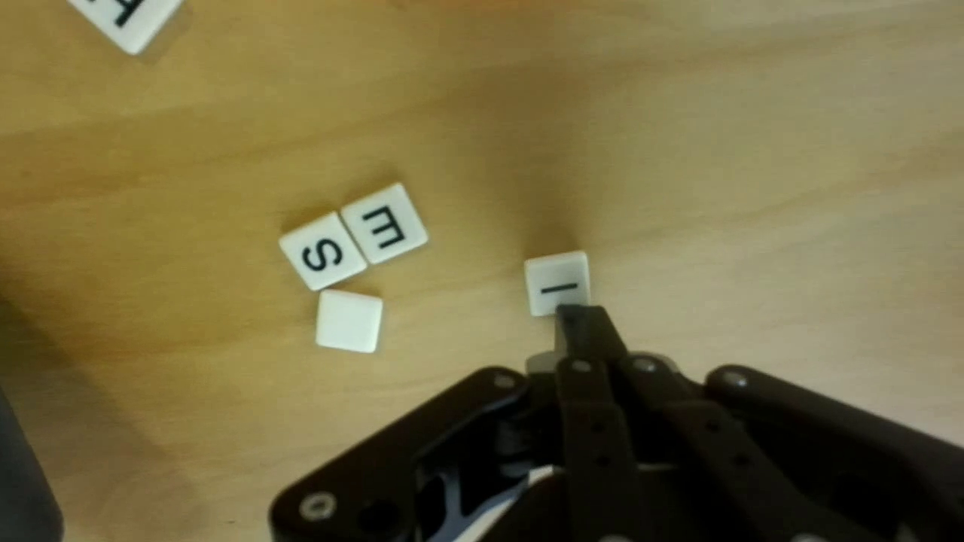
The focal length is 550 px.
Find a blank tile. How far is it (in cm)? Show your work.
Position in the image: (349, 321)
Endpoints: (317, 316), (380, 326)
Span in the image = √((380 - 317)² + (326 - 316)²) = 64 px
Real span ≈ 1.9 cm
Depth = focal length × real span / span in the image = 550 × 1.9 / 64 = 16.3 cm
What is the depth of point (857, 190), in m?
0.16
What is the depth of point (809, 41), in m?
0.14
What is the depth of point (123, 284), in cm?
16.5
